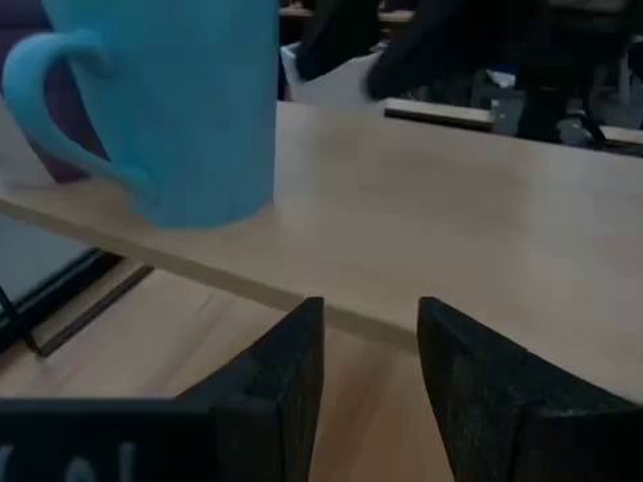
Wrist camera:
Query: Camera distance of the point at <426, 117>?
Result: 69.4cm.
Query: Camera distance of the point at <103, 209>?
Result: 21.1cm.
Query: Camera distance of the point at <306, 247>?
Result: 18.2cm.
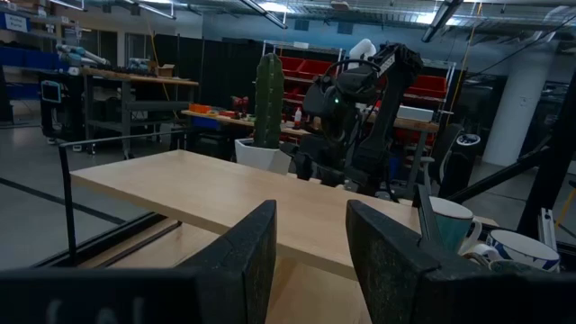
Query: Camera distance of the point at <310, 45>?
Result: 432.2cm.
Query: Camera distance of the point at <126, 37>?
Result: 399.5cm.
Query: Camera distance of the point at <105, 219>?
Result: 200.9cm.
